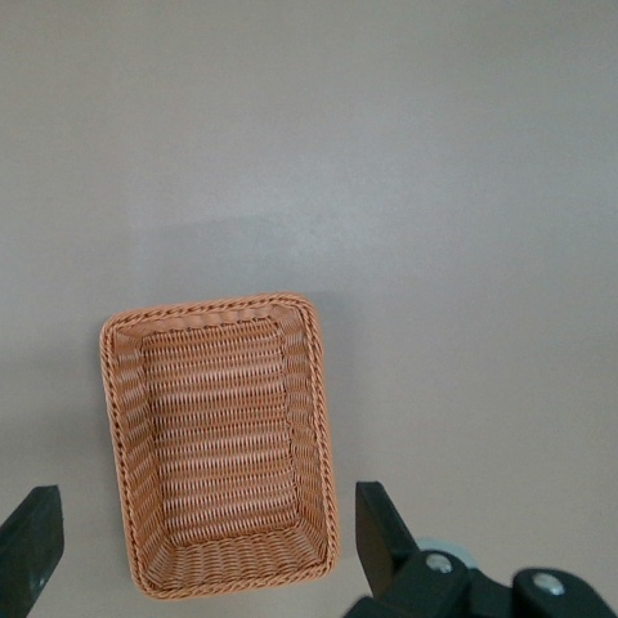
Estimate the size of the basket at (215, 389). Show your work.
Actual size ≈ 33.4 cm
Edge pixels: (205, 302), (237, 590)
Size in pixels = sqrt((237 - 205)^2 + (590 - 302)^2) = 290 px
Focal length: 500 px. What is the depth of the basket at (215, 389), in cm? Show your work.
Depth = focal length * actual size / size in pixels = 500 * 33.4 / 290 = 57.6 cm
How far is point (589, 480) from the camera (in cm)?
64.2
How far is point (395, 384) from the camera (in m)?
0.624
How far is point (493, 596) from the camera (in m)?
0.100
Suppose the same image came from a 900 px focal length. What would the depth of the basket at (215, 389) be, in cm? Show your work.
Depth = focal length * actual size / size in pixels = 900 * 33.4 / 290 = 103.7 cm
